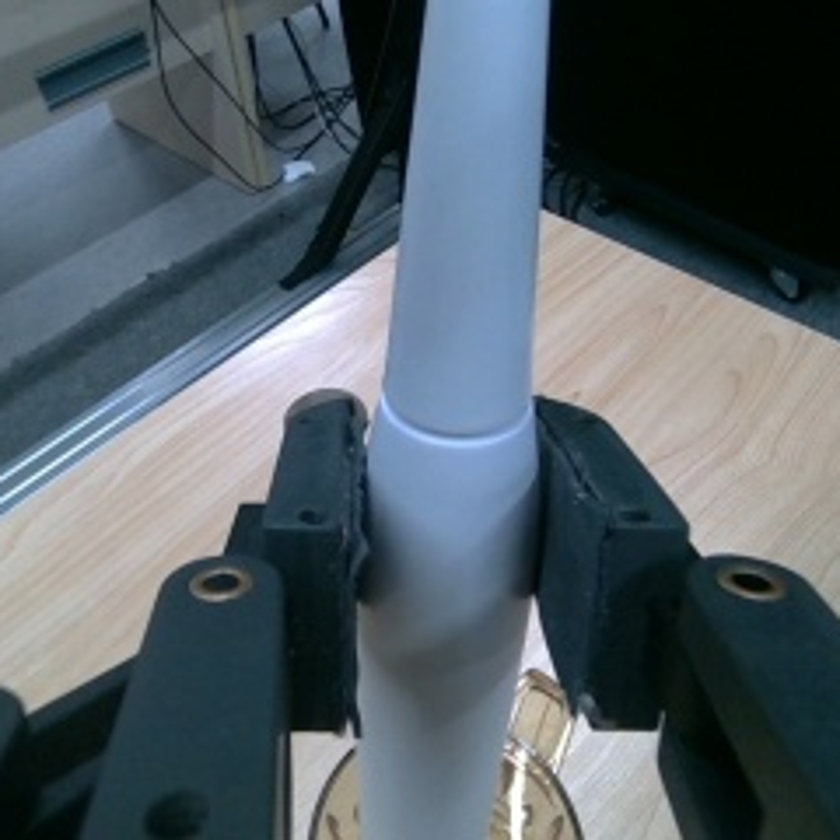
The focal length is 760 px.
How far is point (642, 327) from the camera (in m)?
0.47
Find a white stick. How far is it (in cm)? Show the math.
Position in the image: (453, 463)
Edge pixels: (375, 415), (532, 423)
Size in pixels = √((532 − 375)² + (423 − 415)²) = 157 px
Real size ≈ 1.9 cm
Distance = focal length × real size / size in pixels = 760 × 1.9 / 157 = 9.2 cm
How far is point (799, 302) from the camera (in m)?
1.34
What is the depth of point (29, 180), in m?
1.75
